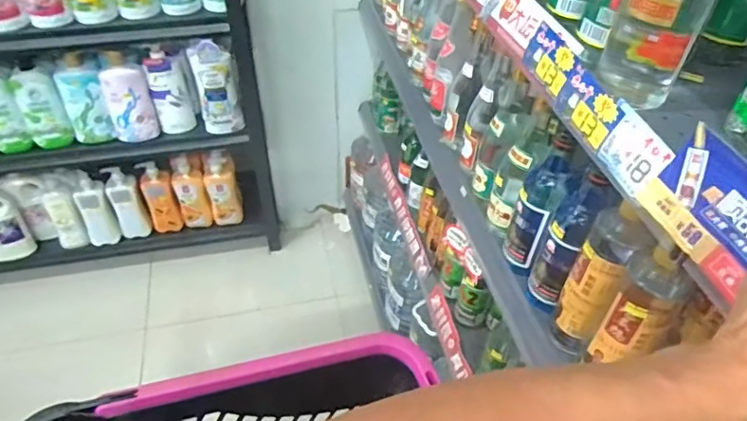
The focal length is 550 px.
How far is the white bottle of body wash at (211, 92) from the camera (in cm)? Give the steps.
Opposite edges: (204, 39), (228, 133)
Physical size ~ 26.0 cm
Size in the image = sqrt((228 - 204)**2 + (133 - 39)**2) = 97 px
Distance = focal length * physical size / size in the image = 550 * 26.0 / 97 = 147.4 cm
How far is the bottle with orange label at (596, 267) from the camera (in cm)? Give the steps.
Opposite edges: (637, 208), (554, 340)
Physical size ~ 18.4 cm
Size in the image = sqrt((637 - 554)**2 + (340 - 208)**2) = 156 px
Distance = focal length * physical size / size in the image = 550 * 18.4 / 156 = 64.9 cm
